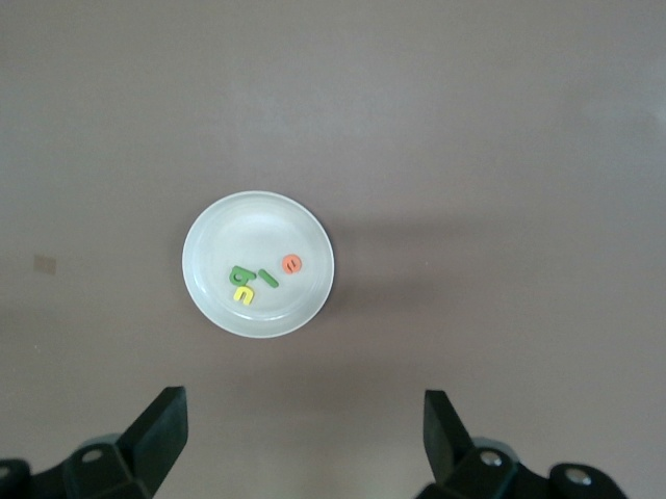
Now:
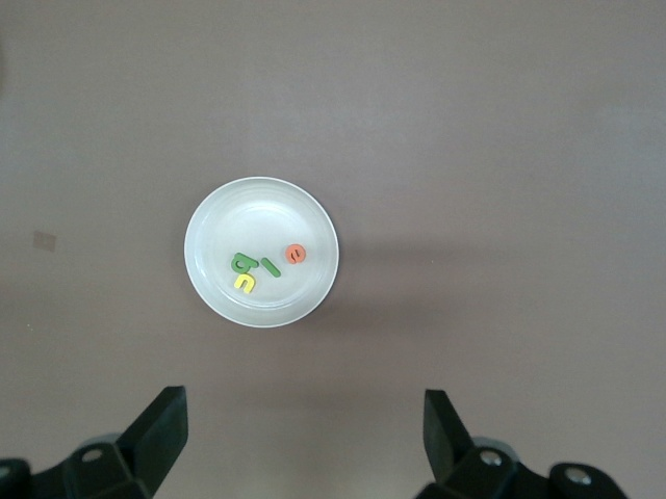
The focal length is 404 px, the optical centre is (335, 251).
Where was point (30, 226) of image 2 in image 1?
[30, 250]
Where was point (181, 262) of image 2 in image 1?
[180, 278]
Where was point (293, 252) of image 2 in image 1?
[290, 262]
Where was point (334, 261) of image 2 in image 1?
[330, 270]
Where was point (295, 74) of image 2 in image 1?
[280, 87]
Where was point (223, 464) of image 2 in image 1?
[234, 469]
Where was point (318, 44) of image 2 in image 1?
[302, 55]
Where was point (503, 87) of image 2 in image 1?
[488, 89]
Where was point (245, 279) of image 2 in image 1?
[243, 291]
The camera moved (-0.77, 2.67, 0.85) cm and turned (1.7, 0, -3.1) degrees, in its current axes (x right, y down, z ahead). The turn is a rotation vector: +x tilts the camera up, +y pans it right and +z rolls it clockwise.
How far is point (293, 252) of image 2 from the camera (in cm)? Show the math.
Same point in image 1: (290, 262)
Lens distortion: small
With the camera's turn undone = (290, 262) rotated by (-1.7, 0, 3.1) degrees = (289, 272)
Shift in y = 272 − 252 = 20 px
Pixels from centre = 272 − 251 = 21 px
Depth = (focal length × move down − pixels from centre × move ahead) / shift = (404 × 2.67 − 21 × 0.85) / 20 = (1078.68 − 17.85) / 20 = 1060.83 / 20 = 53.0 cm
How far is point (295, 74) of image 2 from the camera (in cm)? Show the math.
Same point in image 1: (280, 87)
Lens distortion: small
With the camera's turn undone = (280, 87) rotated by (-1.7, 0, 3.1) degrees = (289, 98)
Shift in y = 98 − 74 = 24 px
Pixels from centre = 98 − 251 = -153 px
Depth = (focal length × move down − pixels from centre × move ahead) / shift = (404 × 2.67 − (-153) × 0.85) / 24 = (1078.68 − (-130.05)) / 24 = 1208.73 / 24 = 50.4 cm
